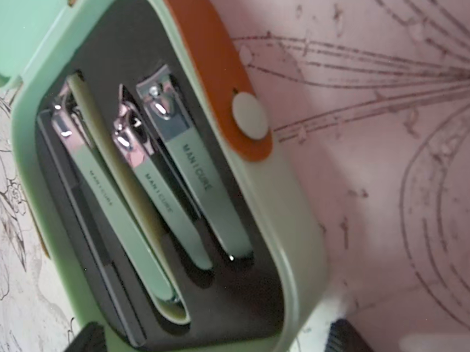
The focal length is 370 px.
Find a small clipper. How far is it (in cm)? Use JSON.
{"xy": [164, 107], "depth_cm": 10.3}
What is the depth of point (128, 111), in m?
0.114
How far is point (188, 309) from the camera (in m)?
0.114
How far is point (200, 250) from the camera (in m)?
0.108
